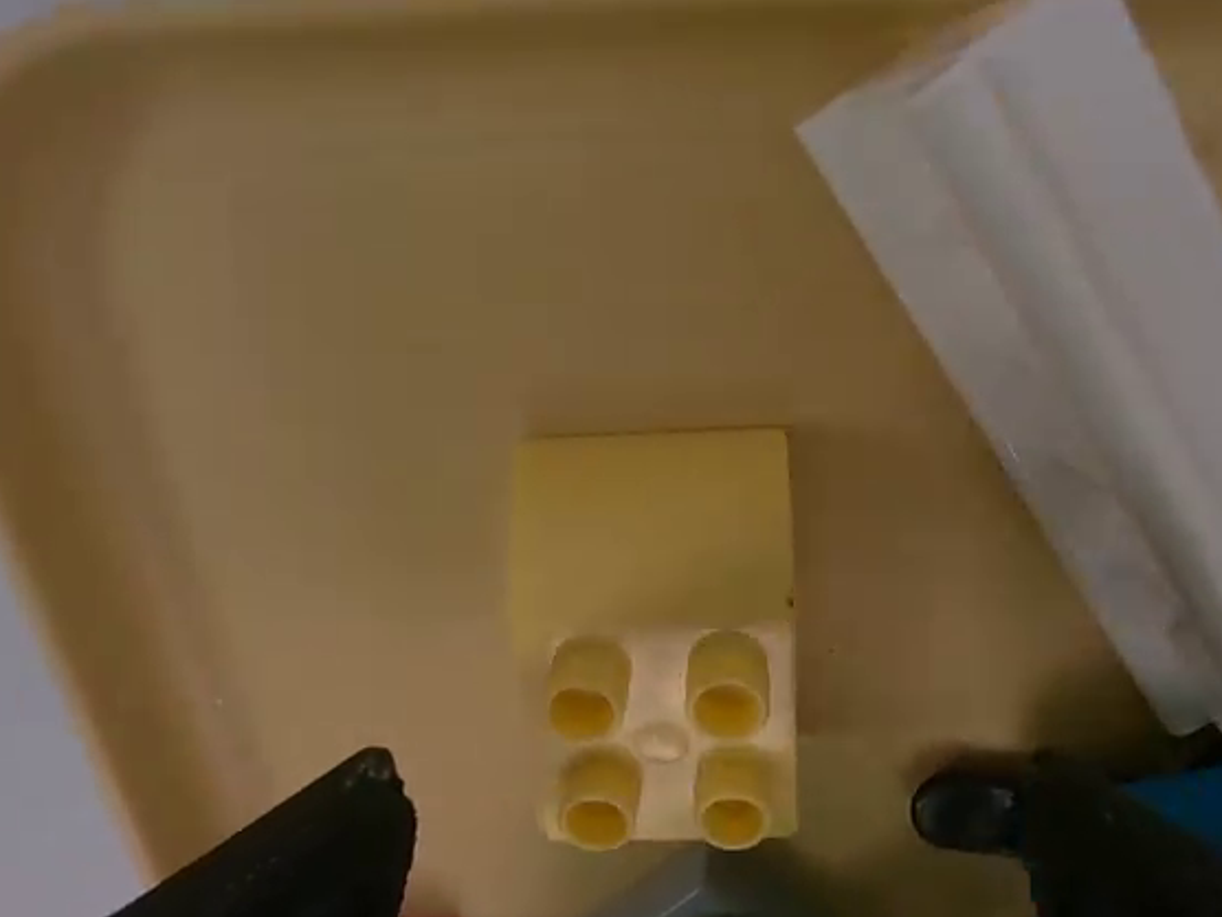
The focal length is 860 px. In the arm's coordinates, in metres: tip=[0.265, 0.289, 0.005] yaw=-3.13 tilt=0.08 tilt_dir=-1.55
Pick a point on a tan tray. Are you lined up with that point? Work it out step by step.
Tan tray: at (324, 247)
Where the gripper would land: (711, 765)
Gap right in the picture ≈ -0.045 m
Gap up in the picture ≈ 0.057 m
Picture right, in the arm's axes = (cos(yaw), sin(yaw)) = (cos(-3.13), sin(-3.13)) = (-1.000, -0.012)
Picture up, in the arm's axes = (-sin(yaw), cos(yaw)) = (0.012, -1.000)
Move = gap right × picture right + gap up × picture up = -0.045 × (-1.000, -0.012) + 0.057 × (0.012, -1.000) = (0.046, -0.056) m
New position = tip + move = (0.265, 0.289) + (0.046, -0.056) = (0.311, 0.233) m
Distance to move = √(0.046² + (-0.056)²) = 0.072 m
Lined up (within 0.02 m)? 0.072 ≥ 0.02, so no
